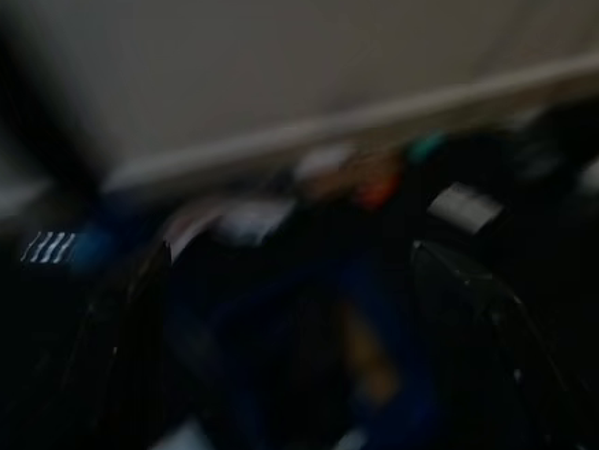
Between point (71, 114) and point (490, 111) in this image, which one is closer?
point (71, 114)

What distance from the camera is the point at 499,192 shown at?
0.92 m

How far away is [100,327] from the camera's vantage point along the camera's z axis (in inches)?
2.95

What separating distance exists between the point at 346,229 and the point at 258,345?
0.23 meters

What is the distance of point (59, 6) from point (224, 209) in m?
0.40

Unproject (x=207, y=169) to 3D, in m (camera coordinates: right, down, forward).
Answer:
(-0.146, -0.088, 0.873)

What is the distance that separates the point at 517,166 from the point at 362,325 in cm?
37.6

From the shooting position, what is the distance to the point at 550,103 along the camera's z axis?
96.4 cm

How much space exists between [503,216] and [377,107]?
263mm

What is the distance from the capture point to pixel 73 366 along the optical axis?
0.07 metres

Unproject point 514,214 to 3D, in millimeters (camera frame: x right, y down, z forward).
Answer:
(337, -17, 905)

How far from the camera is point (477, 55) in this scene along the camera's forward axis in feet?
2.69

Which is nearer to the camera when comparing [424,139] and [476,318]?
[476,318]

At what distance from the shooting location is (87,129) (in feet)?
2.44

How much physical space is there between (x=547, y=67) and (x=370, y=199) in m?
0.34

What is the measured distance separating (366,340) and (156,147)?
41.6cm

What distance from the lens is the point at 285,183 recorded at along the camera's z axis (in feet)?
2.99

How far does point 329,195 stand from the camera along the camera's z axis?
3.010ft

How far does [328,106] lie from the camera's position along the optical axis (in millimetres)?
833

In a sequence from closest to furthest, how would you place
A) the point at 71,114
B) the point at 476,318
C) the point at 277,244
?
the point at 476,318 → the point at 71,114 → the point at 277,244

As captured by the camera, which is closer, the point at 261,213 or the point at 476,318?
the point at 476,318

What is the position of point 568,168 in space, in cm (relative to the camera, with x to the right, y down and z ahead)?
(43.3, -9.3, 93.1)

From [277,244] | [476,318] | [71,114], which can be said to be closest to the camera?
[476,318]
